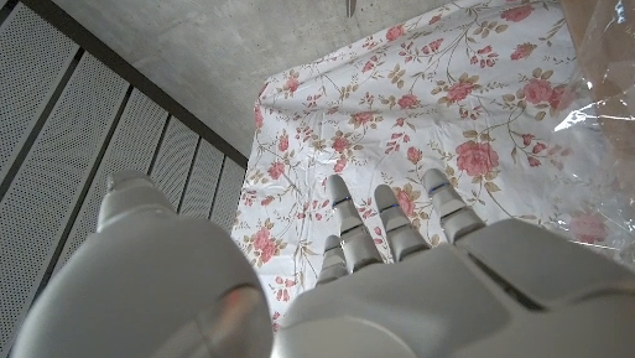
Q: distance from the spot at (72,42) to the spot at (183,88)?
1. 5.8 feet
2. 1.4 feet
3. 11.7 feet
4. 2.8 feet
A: 2
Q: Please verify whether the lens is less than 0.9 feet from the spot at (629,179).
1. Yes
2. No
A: 2
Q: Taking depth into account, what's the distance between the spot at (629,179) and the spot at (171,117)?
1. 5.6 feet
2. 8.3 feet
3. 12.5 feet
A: 1
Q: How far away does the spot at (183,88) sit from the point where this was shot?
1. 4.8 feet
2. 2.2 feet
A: 1
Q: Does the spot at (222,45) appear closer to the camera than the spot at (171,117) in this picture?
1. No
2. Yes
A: 2
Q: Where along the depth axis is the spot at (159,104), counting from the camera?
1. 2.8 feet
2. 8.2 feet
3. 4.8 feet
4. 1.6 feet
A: 3
